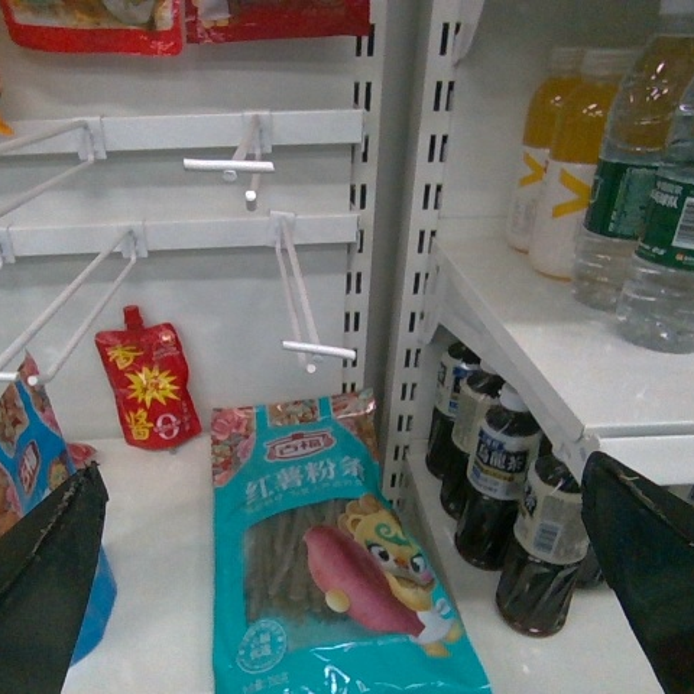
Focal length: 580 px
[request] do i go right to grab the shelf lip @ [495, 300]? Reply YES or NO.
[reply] YES.
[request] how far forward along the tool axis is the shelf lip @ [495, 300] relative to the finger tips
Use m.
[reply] Approx. 0.368 m.
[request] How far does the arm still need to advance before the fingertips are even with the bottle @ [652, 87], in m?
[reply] Approx. 0.352 m.
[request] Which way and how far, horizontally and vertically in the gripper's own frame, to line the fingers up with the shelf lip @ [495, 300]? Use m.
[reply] 0.167 m to the right, 0.131 m down.
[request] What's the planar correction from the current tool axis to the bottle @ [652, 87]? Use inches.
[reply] 9.4 in to the right, 1.3 in up.
